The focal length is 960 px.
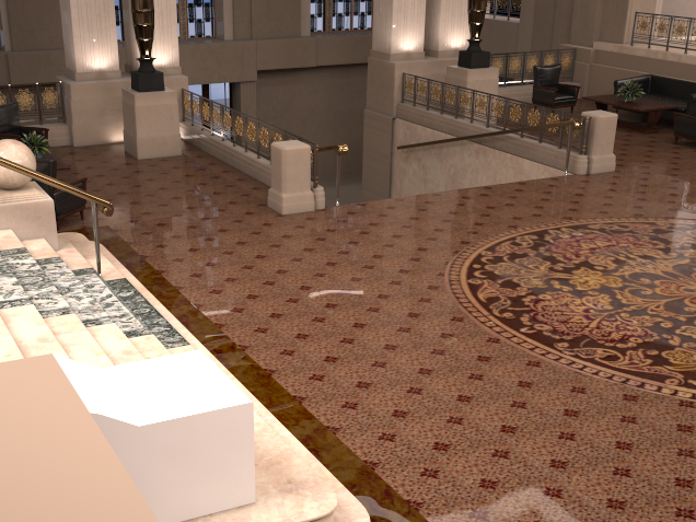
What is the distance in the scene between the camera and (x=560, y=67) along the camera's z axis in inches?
746

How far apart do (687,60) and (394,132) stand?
540 cm

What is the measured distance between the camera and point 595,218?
12040 mm

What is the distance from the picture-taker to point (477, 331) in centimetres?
853

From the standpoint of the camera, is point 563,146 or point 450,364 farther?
point 563,146

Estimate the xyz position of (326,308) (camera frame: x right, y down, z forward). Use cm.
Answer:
(-20, 44, 898)

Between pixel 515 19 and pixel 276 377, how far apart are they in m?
17.9

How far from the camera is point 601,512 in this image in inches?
229

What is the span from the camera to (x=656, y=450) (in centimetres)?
657

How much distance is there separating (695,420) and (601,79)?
14.0m

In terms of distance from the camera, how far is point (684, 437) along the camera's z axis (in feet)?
22.2

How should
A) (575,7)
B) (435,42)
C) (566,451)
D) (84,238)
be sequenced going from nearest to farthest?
(566,451)
(84,238)
(435,42)
(575,7)

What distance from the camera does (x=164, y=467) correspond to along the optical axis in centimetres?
518

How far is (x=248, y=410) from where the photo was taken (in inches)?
210

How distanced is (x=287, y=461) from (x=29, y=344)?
6.25ft

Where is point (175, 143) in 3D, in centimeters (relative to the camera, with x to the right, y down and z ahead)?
(-264, -177, 1492)

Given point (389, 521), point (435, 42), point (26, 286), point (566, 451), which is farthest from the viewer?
point (435, 42)

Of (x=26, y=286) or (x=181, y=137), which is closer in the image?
(x=26, y=286)

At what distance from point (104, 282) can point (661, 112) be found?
1155 cm

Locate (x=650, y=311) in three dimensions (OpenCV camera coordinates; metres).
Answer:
(2.80, 0.48, 9.08)

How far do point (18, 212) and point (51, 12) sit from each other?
536 inches

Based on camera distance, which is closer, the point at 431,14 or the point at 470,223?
the point at 470,223

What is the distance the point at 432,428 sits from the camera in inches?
267
